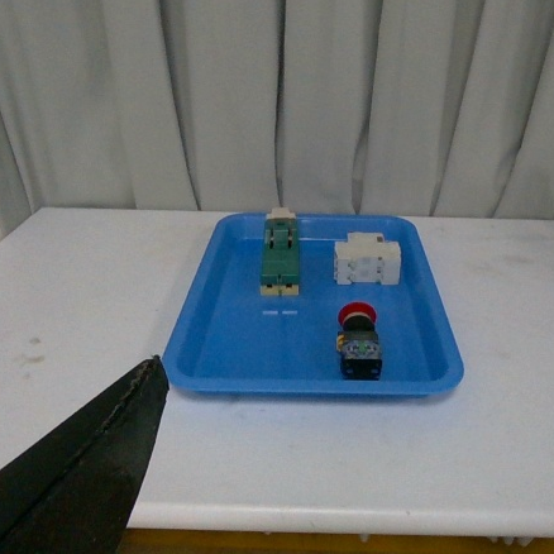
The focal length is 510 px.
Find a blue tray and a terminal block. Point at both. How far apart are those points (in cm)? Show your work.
Blue tray: at (256, 340), depth ≈ 50.7 cm
Terminal block: at (367, 262), depth ≈ 58.3 cm
Difference in the image plane ≈ 14.2 cm
Depth difference = 58.3 − 50.7 = 7.6 cm
Total distance = √(difference in the image plane² + depth difference²) = √(14.2² + 7.6²) = 16.1 cm
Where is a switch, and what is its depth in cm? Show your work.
Position in the image: (281, 254)
Edge pixels: (262, 252), (299, 252)
Apparent size = 299 − 262 = 37 px
Physical size ≈ 4.3 cm
Distance = focal length × physical size / apparent size = 510 × 4.3 / 37 = 59.3 cm
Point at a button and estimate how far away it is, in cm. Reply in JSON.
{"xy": [358, 340], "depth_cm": 45.9}
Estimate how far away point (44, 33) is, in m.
0.61
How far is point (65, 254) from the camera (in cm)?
64.5
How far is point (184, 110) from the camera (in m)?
0.67
